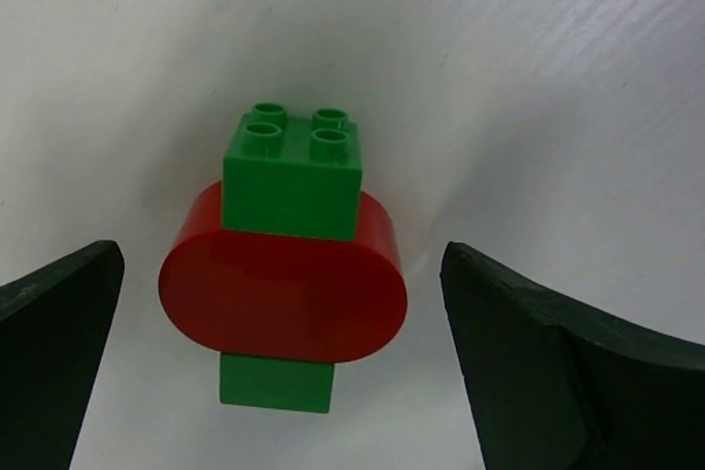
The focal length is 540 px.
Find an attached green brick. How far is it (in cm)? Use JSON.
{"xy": [290, 169], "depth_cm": 11.9}
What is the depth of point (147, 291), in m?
0.176
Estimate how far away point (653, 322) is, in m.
0.171
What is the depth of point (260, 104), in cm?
14.2
